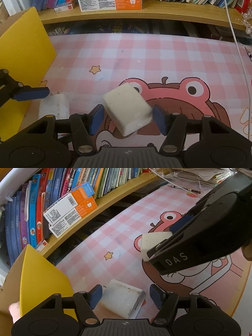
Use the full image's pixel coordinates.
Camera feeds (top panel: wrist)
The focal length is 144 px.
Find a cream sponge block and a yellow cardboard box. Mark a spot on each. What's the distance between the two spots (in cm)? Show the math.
Cream sponge block: pixel (127, 108), depth ≈ 14.7 cm
Yellow cardboard box: pixel (16, 53), depth ≈ 17.2 cm
Difference across the image ≈ 18.4 cm
Depth difference = 17.2 - 14.7 = 2.5 cm
Total distance = √(difference across the image² + depth difference²) = √(18.4² + 2.5²) = 18.6 cm
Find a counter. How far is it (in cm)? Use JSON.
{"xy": [170, 60], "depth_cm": 24.1}
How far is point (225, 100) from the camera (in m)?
0.18
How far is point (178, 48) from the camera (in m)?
0.26
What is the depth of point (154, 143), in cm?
15.7
